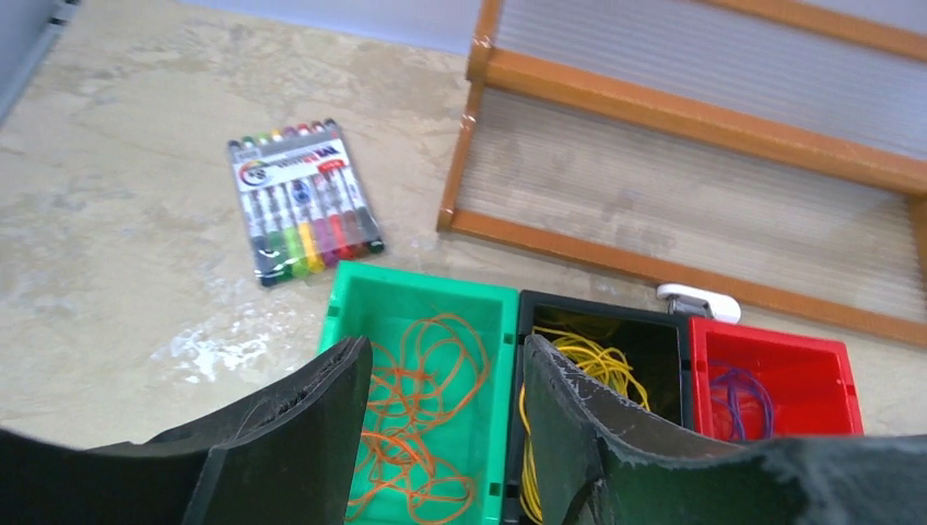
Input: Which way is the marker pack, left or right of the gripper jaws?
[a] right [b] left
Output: b
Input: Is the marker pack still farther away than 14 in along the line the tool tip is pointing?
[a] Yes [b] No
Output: b
